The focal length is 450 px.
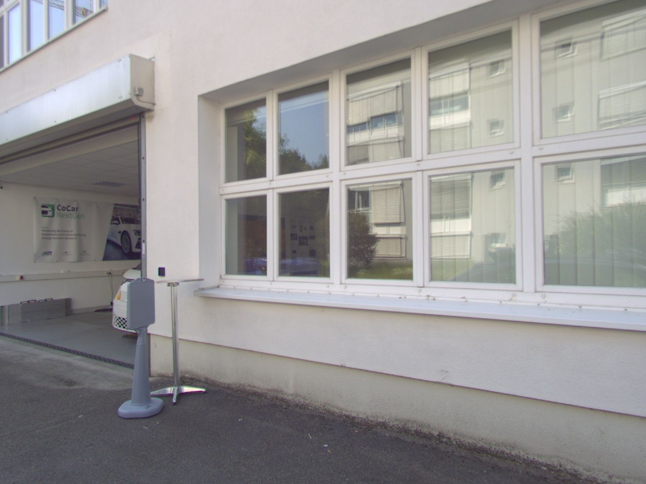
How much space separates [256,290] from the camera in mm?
4652

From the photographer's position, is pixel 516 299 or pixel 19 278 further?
pixel 19 278

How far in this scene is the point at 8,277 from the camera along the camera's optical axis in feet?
30.5

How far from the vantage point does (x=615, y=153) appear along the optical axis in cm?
307

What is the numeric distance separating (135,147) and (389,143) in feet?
12.3

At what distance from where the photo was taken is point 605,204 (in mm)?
3372

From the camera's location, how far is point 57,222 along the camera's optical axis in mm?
10263

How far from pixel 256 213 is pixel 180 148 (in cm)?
204

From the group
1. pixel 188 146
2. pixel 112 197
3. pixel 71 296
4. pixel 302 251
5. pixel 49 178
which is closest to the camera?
pixel 188 146

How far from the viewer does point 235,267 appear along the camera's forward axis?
530 centimetres

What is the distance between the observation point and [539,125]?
3306mm

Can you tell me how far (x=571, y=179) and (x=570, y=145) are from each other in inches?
15.5

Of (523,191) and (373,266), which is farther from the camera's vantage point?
(373,266)

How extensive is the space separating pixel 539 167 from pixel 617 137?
473 millimetres

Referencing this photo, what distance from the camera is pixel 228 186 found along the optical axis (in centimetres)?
499

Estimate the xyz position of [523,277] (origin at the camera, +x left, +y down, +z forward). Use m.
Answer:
(-1.58, 0.27, 3.67)

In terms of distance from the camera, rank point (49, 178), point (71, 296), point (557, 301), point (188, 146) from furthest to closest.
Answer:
1. point (71, 296)
2. point (49, 178)
3. point (188, 146)
4. point (557, 301)

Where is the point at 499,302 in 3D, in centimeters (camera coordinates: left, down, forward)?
(-130, 43, 339)

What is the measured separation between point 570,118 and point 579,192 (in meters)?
0.55

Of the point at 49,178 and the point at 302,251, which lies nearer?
the point at 302,251

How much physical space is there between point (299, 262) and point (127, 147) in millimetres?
3324

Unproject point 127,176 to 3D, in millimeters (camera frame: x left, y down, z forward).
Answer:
(3988, -1288, 8786)

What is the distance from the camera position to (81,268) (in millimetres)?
10719
